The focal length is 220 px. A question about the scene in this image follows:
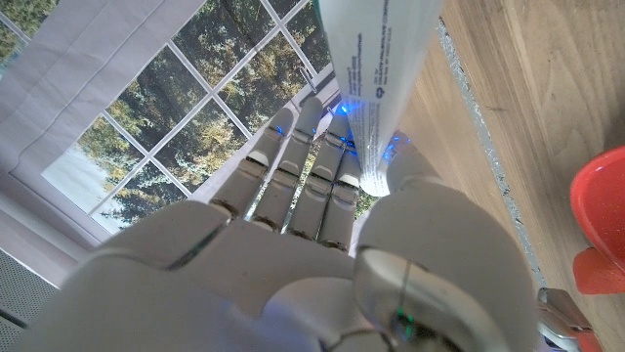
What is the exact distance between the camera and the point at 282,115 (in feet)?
0.47

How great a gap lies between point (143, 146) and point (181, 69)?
17.9 centimetres

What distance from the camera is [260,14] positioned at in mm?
450

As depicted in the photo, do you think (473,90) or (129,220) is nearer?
(473,90)

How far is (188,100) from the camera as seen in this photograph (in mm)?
476

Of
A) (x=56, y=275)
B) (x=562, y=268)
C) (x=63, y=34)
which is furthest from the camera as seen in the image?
(x=56, y=275)

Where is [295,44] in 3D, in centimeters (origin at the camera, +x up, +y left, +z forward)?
(27.7, 4.5, 47.3)

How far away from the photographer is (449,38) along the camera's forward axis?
253 millimetres

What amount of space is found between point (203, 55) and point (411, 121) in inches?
17.79

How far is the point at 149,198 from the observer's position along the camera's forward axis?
0.52 meters

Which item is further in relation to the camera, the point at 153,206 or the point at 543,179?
the point at 153,206

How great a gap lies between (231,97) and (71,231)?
478mm

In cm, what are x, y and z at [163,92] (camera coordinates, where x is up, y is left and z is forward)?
(17.9, 32.5, 46.6)

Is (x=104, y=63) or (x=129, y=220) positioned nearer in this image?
(x=104, y=63)

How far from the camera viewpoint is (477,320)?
44 millimetres

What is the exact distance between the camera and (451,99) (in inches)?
12.27

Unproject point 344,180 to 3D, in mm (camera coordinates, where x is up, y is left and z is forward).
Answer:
(2, -17, 131)

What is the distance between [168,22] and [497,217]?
0.71 meters

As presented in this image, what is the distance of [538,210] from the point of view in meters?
0.30

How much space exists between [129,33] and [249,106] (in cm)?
25.1

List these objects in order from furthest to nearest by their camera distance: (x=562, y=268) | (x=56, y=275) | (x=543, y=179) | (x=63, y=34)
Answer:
(x=56, y=275), (x=63, y=34), (x=562, y=268), (x=543, y=179)

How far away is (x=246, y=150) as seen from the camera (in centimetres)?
51.9
